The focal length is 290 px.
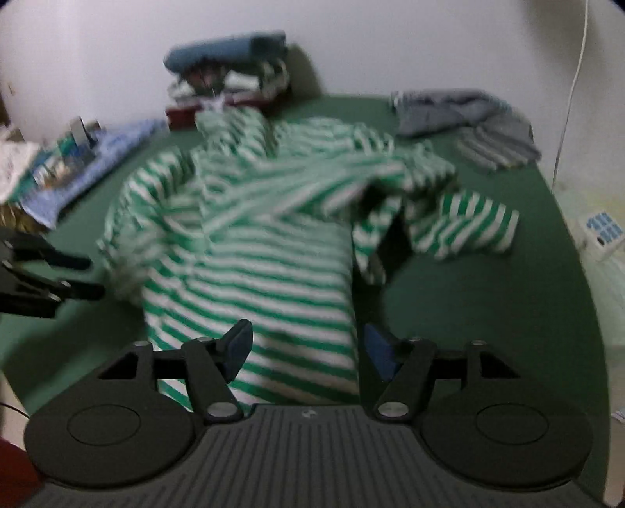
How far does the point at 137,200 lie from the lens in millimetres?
293

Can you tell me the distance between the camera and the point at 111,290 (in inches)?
10.47

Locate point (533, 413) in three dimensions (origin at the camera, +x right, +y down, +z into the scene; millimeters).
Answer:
(51, 37, 44)

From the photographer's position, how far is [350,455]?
0.044 meters

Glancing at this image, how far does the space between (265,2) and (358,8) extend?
0.217 metres

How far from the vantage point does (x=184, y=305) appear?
0.199m

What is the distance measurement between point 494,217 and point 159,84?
94.5cm

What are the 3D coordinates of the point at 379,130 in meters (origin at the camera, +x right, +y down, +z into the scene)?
(0.122, -0.212, 0.469)

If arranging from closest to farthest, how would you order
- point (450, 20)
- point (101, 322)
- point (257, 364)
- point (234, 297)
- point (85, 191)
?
point (257, 364) → point (234, 297) → point (101, 322) → point (450, 20) → point (85, 191)

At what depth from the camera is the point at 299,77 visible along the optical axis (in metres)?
0.624

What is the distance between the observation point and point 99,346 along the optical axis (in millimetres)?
219

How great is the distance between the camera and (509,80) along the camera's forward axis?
453mm

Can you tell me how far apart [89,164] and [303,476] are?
33.87 inches

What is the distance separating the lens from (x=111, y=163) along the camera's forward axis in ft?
1.930

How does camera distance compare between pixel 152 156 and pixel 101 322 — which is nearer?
pixel 101 322

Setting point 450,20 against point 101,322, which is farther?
point 450,20

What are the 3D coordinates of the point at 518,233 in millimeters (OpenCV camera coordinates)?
(240, -21, 270)

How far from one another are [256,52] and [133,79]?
0.590m

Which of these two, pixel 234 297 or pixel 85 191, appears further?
pixel 85 191

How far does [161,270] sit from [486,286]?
0.296 meters

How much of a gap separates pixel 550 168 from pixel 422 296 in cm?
67.3

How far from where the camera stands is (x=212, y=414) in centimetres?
5.4

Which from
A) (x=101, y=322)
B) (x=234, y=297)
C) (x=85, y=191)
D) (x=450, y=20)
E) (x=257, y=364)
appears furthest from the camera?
(x=85, y=191)
